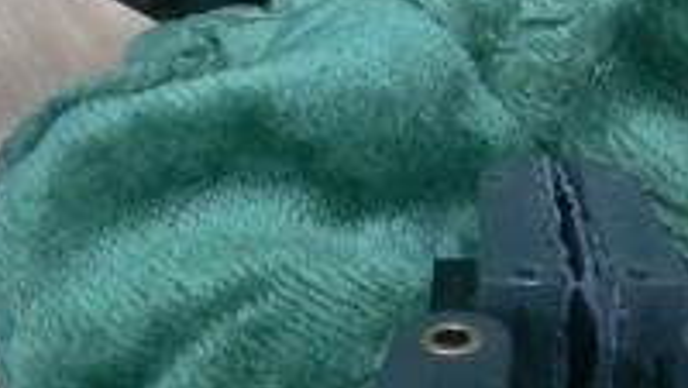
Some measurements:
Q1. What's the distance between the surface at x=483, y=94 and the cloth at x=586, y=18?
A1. 2.6 cm

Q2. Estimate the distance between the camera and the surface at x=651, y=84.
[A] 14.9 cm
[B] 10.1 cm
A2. [B] 10.1 cm

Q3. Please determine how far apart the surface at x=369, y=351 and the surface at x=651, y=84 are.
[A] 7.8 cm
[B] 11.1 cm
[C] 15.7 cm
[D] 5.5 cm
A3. [D] 5.5 cm

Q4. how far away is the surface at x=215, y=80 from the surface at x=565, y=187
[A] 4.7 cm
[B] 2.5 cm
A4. [A] 4.7 cm

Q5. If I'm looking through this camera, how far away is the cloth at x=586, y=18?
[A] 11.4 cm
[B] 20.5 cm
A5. [A] 11.4 cm

